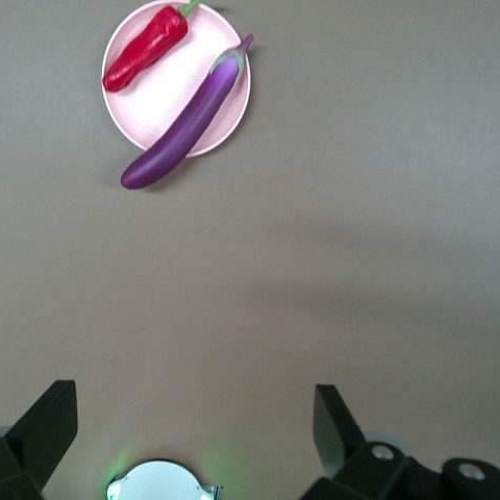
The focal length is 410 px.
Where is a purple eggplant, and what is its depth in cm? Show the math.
Pixel: (167, 153)
Edges: (135, 188), (245, 53)
Span in pixels = sqrt((245 - 135)^2 + (188 - 53)^2) = 174 px
Physical span ≈ 22.3 cm
Depth = focal length * physical span / span in pixels = 410 * 22.3 / 174 = 52.5 cm
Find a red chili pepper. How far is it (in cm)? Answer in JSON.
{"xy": [169, 26], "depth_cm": 50.3}
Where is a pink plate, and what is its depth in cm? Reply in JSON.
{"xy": [143, 109], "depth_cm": 56.0}
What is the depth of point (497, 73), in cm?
54.9
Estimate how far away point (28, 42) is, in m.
0.545
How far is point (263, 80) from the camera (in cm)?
55.5
